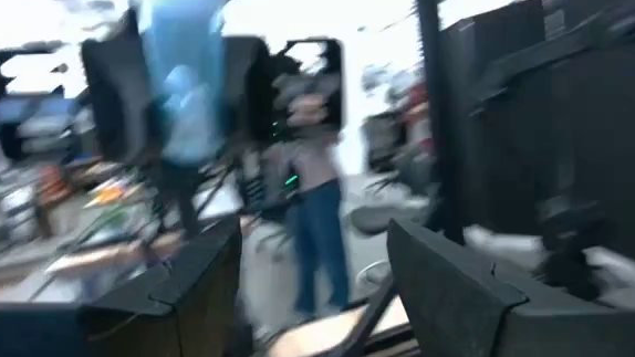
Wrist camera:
To line up on the blurred bottle near column 183, row 70, the camera view shows the gripper should go up.
The sideways correction needed to align the end effector with the blurred bottle near column 183, row 70 is 6.5 centimetres to the left.
Along the gripper's pointing direction, the blurred bottle near column 183, row 70 lies ahead of the fingertips by 9.6 centimetres.
